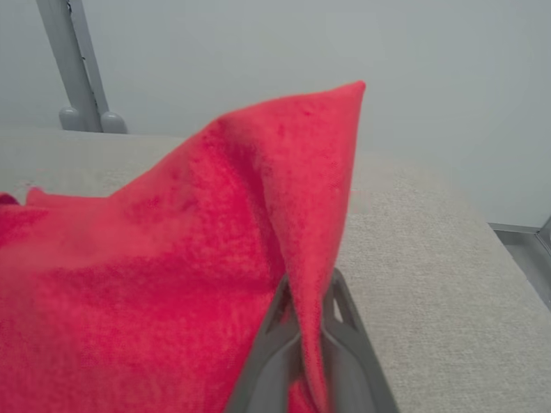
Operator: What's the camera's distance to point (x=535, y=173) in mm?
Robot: Roughly 708 millimeters from the viewpoint.
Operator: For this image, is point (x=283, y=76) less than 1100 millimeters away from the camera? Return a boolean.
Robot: true
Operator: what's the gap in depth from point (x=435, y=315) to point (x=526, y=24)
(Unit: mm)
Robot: About 339 millimeters.
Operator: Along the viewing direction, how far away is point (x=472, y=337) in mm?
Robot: Close to 197 millimeters.
